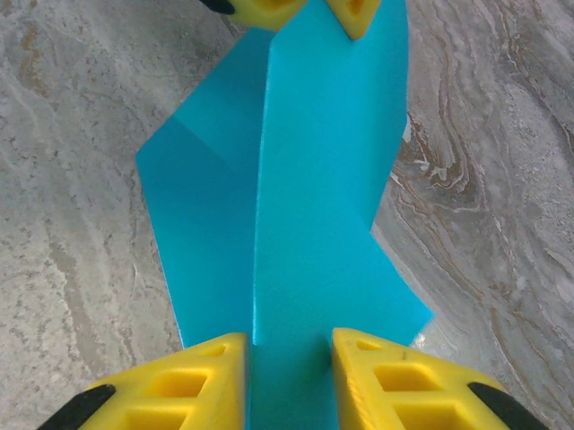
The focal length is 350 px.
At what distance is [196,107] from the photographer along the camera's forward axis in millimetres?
148

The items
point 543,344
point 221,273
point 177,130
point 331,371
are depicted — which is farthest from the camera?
point 543,344

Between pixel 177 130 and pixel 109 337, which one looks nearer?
pixel 109 337

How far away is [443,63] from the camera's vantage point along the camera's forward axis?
22.7cm

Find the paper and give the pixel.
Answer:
(314, 180)

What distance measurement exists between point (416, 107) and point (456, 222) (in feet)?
0.233

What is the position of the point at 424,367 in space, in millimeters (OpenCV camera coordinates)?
(27, 31, 70)

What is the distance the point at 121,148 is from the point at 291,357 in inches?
3.85

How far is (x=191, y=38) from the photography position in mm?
162

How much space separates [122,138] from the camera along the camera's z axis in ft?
0.437

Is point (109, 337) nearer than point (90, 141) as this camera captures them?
Yes

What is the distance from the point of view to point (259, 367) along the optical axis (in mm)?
91

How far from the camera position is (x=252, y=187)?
13.7 centimetres

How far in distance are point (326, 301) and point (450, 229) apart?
0.100 m

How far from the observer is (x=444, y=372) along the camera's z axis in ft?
0.221

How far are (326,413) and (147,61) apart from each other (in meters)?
0.150

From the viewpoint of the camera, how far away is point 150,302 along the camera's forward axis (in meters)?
0.116

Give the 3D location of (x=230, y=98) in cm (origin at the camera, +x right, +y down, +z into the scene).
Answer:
(-2.5, -5.2, 15.4)
